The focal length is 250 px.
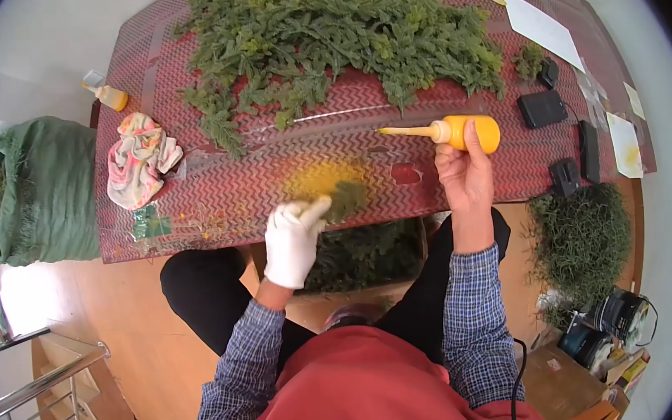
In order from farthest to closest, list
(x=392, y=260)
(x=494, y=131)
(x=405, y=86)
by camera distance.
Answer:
(x=392, y=260) → (x=405, y=86) → (x=494, y=131)

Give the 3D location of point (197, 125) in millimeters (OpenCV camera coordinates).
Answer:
(-292, -186, 462)

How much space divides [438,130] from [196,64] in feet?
1.71

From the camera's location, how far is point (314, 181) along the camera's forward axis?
0.45 metres

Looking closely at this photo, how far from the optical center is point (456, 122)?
29.3 centimetres

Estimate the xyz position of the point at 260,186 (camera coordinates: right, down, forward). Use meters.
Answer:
(-0.138, -0.044, 0.450)

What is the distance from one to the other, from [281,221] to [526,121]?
1.828ft

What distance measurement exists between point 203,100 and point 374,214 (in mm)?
404

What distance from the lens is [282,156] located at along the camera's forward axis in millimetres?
448

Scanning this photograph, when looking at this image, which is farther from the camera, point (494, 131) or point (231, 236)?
point (231, 236)

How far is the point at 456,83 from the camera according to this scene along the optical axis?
434mm

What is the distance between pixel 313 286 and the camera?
0.64m

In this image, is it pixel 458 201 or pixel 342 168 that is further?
pixel 342 168

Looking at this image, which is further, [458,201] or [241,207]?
[241,207]

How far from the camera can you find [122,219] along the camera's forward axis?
48.3cm

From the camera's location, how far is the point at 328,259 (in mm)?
635

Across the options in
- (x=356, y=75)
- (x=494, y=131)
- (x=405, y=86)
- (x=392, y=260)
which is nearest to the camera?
(x=494, y=131)

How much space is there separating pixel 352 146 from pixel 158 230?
1.492 ft

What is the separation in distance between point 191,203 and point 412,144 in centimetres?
44.6

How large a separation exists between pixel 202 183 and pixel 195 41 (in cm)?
39.3

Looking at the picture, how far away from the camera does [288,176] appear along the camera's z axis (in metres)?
0.45

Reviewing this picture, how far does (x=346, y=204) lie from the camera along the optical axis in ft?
1.42

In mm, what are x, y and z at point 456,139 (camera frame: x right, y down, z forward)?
(157, -93, 297)
